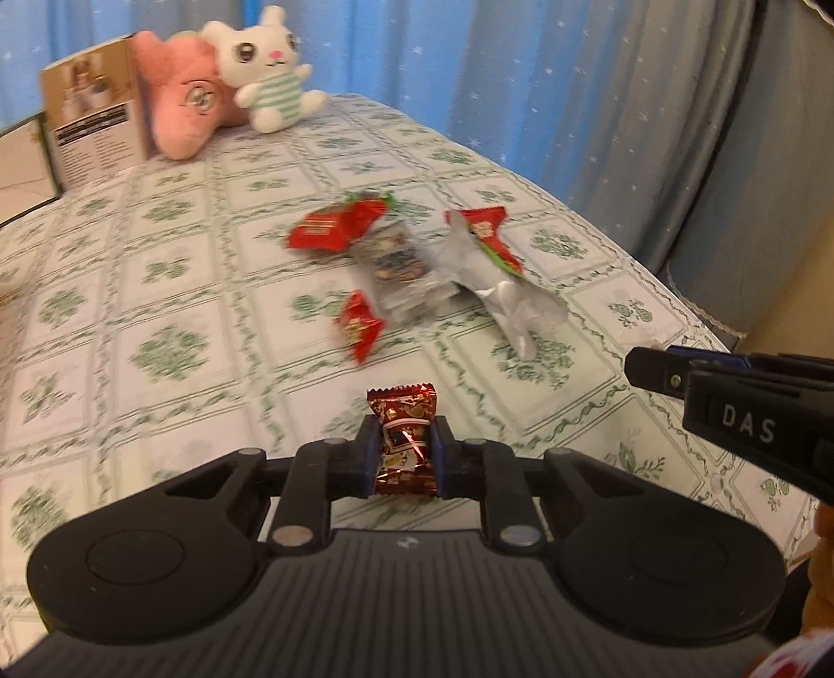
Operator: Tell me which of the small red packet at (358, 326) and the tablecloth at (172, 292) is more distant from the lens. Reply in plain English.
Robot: Seen from the camera, of the small red packet at (358, 326) and the tablecloth at (172, 292) the further one is the tablecloth.
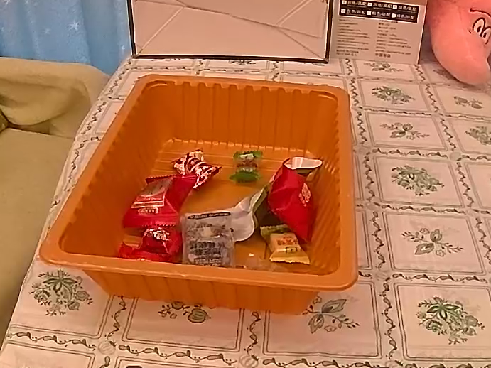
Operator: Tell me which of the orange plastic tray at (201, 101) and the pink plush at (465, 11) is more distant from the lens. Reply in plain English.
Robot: Seen from the camera, of the orange plastic tray at (201, 101) and the pink plush at (465, 11) the further one is the pink plush.
